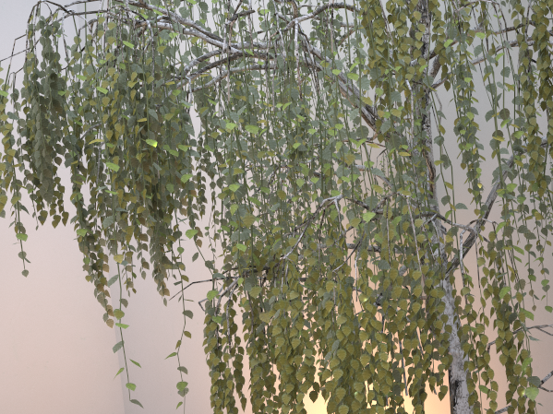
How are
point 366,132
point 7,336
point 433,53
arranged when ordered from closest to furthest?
point 366,132 → point 433,53 → point 7,336

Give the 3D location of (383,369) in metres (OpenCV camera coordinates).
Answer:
(0.19, 0.30, 1.44)

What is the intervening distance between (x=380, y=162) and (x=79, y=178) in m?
1.54

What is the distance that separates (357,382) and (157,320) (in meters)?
2.99

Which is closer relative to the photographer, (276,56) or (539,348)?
(276,56)

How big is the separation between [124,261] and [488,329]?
1.61m

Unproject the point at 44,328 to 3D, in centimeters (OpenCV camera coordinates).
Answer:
(-108, 61, 427)

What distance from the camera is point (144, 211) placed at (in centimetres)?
200

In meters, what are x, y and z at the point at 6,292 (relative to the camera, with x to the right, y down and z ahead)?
(-1.20, 0.42, 4.19)

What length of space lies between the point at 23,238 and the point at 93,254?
179 millimetres

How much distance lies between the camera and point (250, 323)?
6.41 ft

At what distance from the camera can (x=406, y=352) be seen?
1489mm

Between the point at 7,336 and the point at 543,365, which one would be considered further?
the point at 7,336

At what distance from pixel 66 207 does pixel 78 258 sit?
267 millimetres

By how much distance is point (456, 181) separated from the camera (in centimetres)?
317

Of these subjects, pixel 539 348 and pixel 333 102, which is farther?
pixel 539 348

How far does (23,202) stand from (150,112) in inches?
98.3

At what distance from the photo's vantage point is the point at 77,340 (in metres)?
4.38

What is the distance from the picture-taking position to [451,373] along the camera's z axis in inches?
99.9

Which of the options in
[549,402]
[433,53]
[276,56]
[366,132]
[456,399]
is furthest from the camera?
[549,402]

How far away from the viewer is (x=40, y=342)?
4.25m

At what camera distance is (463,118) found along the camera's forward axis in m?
1.80

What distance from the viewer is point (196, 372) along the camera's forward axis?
4.14m
